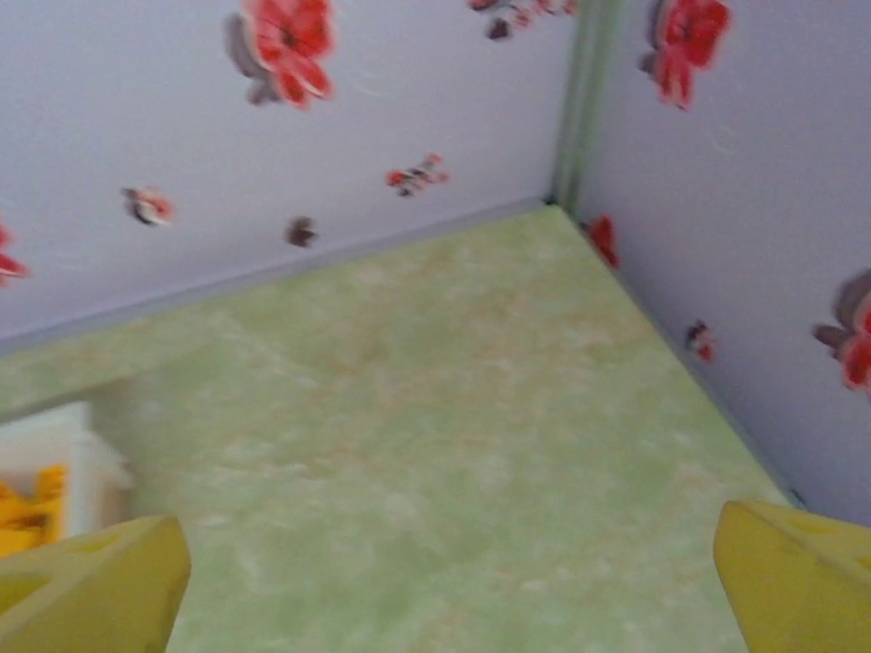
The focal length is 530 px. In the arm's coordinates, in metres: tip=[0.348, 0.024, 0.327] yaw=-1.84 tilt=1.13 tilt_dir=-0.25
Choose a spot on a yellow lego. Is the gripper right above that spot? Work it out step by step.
Yellow lego: at (25, 510)
Going straight down, the gripper lands: below the picture
Offset right in the picture: about -0.324 m
Offset up in the picture: about 0.116 m
Picture right, in the arm's axes = (cos(yaw), sin(yaw)) = (cos(-1.84), sin(-1.84)) = (-0.266, -0.964)
Picture up, in the arm's axes = (-sin(yaw), cos(yaw)) = (0.964, -0.266)
Move = offset right * picture right + offset up * picture up = -0.324 * (-0.266, -0.964) + 0.116 * (0.964, -0.266) = (0.198, 0.281) m
Target = tip + move = (0.348, 0.024) + (0.198, 0.281) = (0.546, 0.305) m
Distance to move = sqrt(0.198^2 + 0.281^2) = 0.344 m
Lined up (within 0.02 m)? 0.344 >= 0.02, so no
